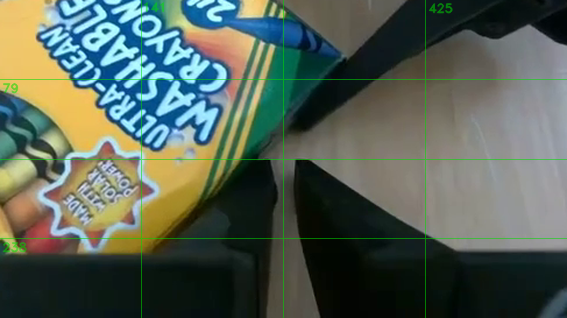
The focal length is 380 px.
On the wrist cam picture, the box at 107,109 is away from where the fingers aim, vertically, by 2.6 centimetres up.
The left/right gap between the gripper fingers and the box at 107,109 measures 4.3 centimetres to the left.
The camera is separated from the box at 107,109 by 8.7 centimetres.
